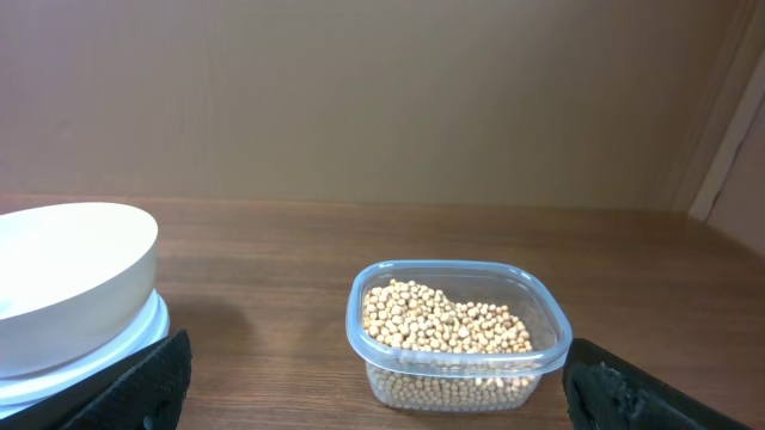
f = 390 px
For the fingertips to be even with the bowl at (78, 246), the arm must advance 9.3 inches.
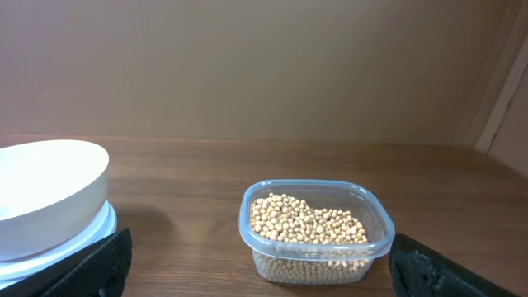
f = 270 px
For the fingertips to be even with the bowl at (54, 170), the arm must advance 9.3 inches.
